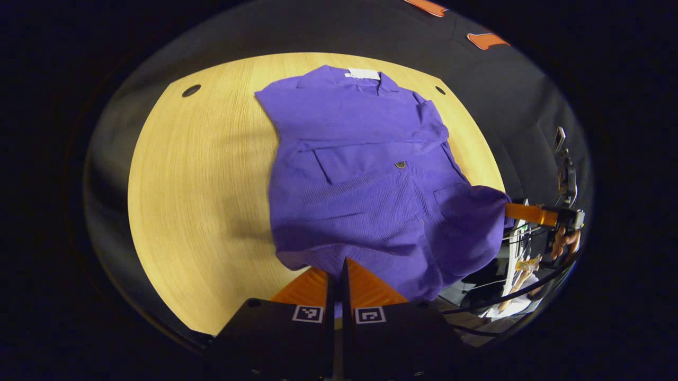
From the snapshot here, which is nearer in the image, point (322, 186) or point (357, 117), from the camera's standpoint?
point (322, 186)

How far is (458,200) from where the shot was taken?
30.0cm

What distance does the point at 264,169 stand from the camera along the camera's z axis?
244 millimetres

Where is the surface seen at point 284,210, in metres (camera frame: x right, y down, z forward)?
(-0.078, 0.027, 0.233)

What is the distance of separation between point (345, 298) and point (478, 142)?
0.720 metres

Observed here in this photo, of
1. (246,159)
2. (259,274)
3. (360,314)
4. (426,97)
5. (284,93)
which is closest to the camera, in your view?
(360,314)

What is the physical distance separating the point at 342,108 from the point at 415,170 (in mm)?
207

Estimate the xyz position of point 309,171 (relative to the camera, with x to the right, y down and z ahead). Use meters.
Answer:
(-0.045, -0.040, 0.253)

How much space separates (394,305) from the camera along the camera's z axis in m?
0.067

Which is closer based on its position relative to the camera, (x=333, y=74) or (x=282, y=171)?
(x=282, y=171)

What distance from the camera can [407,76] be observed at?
450 mm

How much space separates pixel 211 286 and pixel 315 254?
22.0cm

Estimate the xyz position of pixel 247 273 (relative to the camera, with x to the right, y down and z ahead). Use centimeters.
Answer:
(-13.4, 13.2, 19.8)

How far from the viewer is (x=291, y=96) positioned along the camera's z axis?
0.949 feet

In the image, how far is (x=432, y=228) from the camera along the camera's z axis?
0.289m

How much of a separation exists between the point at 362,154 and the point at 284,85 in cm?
25.9

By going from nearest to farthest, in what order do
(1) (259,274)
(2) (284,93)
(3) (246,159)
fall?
(1) (259,274), (3) (246,159), (2) (284,93)

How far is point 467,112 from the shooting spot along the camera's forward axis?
1.712 ft

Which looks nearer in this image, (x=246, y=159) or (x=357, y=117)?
(x=246, y=159)

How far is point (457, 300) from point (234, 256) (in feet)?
6.477

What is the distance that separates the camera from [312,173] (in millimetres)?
254

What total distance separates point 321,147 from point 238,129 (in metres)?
0.163

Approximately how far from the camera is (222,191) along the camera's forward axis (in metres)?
0.219
